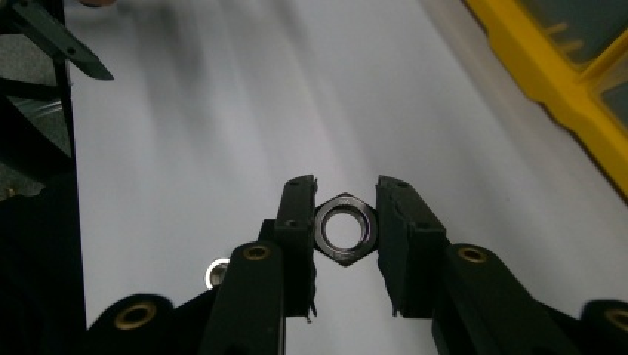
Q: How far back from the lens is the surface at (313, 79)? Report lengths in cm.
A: 23.9cm
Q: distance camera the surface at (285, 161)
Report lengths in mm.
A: 216mm
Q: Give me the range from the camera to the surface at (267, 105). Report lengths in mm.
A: 235mm
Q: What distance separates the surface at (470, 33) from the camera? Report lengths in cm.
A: 23.9cm
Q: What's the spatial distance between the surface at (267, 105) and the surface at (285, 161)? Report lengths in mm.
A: 48mm
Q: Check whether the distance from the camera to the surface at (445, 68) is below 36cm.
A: Yes
